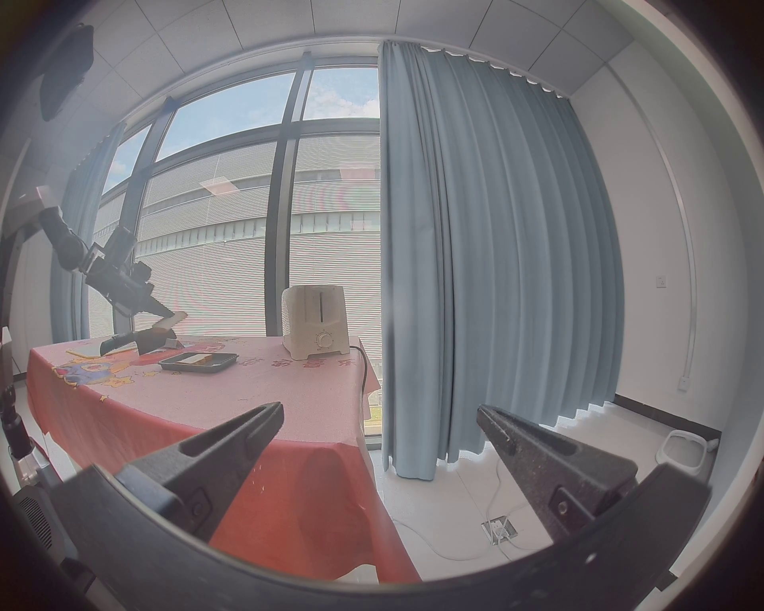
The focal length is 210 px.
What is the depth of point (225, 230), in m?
1.04
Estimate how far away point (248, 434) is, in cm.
6.9
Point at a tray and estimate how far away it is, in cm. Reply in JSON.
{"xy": [211, 366], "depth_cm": 30.5}
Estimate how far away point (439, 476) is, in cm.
85.6
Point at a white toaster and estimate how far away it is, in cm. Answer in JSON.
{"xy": [314, 317], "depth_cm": 44.5}
